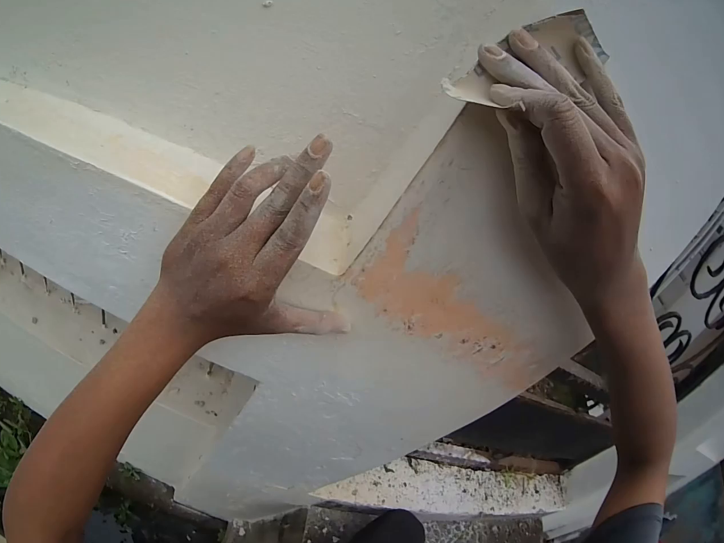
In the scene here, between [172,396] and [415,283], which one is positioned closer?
[415,283]

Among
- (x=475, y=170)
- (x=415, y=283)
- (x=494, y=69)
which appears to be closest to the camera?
(x=494, y=69)

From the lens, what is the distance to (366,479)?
2.168 ft

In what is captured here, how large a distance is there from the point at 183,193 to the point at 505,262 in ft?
0.705

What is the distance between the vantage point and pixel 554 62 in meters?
0.125

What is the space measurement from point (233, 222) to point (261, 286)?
39mm

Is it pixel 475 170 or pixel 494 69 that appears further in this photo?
pixel 475 170

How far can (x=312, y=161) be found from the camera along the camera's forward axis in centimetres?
17.6

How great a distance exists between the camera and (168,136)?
0.753ft

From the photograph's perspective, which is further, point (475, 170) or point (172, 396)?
point (172, 396)

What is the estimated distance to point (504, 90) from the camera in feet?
0.431

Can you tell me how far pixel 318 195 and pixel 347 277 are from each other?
0.076 metres

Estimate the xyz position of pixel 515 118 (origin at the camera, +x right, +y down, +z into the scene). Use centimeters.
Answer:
(6.9, -6.6, 13.3)

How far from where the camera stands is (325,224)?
0.262 meters

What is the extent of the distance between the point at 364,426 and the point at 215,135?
335 mm

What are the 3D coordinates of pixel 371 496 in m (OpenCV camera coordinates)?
(0.037, 0.476, 0.634)

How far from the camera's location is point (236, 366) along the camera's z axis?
313 mm

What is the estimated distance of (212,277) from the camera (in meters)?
0.191

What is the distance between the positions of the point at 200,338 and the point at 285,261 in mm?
93

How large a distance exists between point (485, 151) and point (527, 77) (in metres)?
0.049

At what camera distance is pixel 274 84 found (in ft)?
0.674

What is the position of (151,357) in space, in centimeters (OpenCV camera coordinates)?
(-13.7, 5.8, 19.6)

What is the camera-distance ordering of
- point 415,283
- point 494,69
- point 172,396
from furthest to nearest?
point 172,396
point 415,283
point 494,69
